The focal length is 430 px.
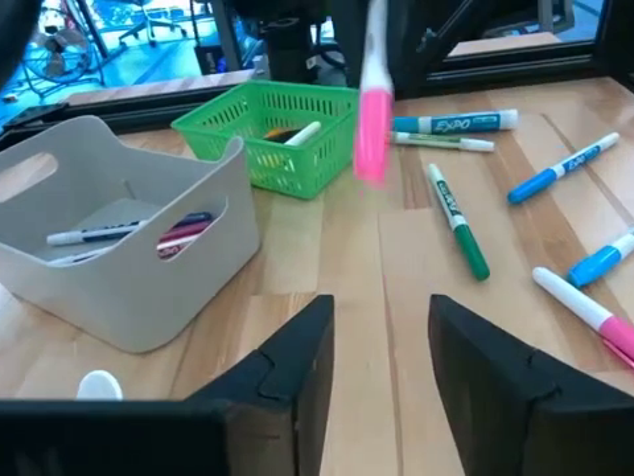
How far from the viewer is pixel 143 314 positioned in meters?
0.243

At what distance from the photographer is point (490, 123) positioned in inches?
15.59

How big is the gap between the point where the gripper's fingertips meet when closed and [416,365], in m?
0.130

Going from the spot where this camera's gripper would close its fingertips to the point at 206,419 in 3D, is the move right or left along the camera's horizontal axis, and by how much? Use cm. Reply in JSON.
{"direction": "left", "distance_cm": 2.6}

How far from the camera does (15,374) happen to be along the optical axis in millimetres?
271

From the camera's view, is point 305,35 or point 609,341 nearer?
point 609,341

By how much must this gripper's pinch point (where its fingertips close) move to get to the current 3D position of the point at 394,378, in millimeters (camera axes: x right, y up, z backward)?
(23, -53, -112)

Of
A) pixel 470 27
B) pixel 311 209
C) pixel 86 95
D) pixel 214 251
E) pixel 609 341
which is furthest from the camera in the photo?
pixel 86 95

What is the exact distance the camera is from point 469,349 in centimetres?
7.8

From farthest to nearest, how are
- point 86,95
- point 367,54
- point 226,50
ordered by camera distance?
1. point 226,50
2. point 86,95
3. point 367,54

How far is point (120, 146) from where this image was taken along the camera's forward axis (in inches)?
14.63

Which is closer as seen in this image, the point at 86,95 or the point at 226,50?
the point at 86,95

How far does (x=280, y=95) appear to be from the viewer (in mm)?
441

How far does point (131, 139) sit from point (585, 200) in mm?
491

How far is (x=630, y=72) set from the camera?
442mm

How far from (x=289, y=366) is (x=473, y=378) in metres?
0.035

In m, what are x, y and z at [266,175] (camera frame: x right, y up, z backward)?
(-0.042, 0.053, -0.364)

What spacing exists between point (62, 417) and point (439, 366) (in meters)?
0.077

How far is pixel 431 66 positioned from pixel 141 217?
13.37 inches

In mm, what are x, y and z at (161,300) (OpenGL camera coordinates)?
(-88, -36, -248)

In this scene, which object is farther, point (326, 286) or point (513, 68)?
point (513, 68)

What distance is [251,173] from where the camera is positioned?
1.231ft

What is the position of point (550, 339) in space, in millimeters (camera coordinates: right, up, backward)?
(125, -54, -221)

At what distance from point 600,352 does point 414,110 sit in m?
0.331

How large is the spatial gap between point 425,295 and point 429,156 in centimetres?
17.2

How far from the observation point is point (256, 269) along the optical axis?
1.010ft

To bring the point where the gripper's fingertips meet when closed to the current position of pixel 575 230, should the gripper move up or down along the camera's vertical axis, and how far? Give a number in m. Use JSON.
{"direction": "up", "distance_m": 0.025}
